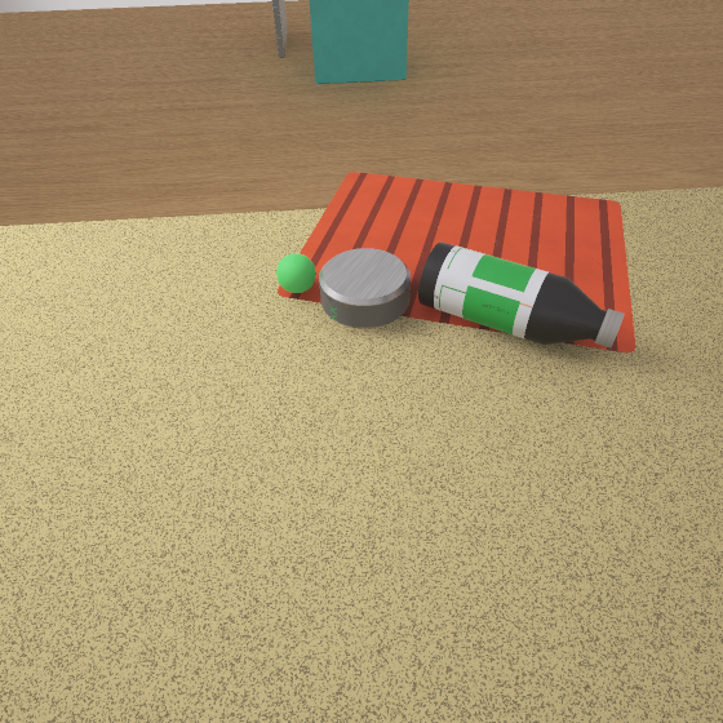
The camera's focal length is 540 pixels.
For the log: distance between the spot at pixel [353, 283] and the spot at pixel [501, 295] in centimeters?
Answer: 13
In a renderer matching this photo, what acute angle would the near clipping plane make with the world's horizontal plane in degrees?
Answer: 44
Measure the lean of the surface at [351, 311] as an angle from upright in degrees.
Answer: 0
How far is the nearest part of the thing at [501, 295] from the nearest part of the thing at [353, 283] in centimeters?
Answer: 1
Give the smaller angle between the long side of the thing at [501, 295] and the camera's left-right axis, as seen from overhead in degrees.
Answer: 29
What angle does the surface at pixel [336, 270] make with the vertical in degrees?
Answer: 90
